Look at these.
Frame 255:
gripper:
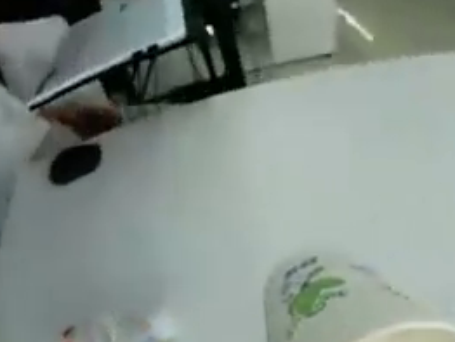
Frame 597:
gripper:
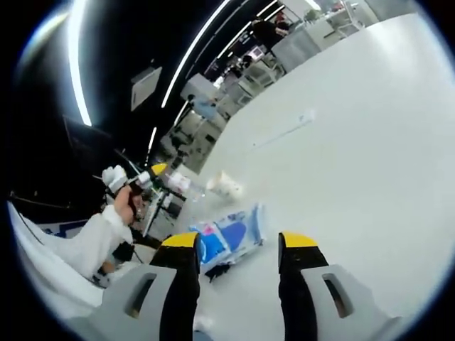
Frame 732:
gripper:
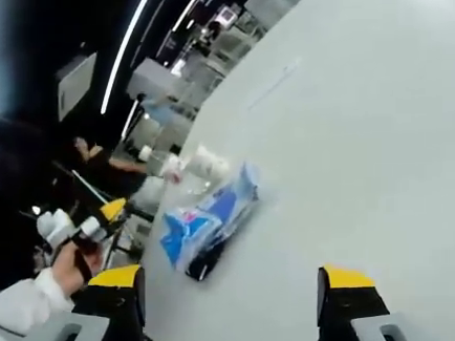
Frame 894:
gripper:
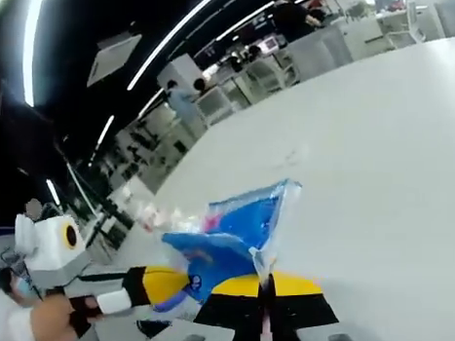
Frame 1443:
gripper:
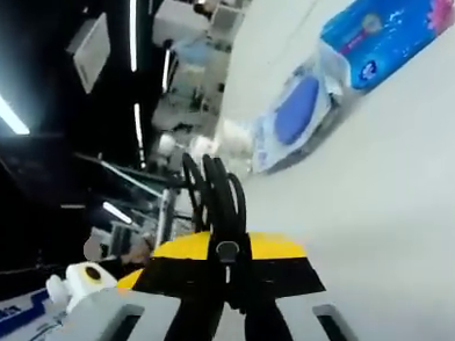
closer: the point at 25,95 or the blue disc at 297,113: the blue disc at 297,113
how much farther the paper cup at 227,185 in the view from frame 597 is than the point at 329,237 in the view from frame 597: 22.8 centimetres
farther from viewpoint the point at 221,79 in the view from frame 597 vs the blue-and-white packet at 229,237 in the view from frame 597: the point at 221,79 in the view from frame 597
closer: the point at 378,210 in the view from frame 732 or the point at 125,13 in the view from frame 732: the point at 378,210 in the view from frame 732
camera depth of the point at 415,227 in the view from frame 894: 14.9 centimetres
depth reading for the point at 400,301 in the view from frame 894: 11.1 centimetres
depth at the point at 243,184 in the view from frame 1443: 55.3 centimetres
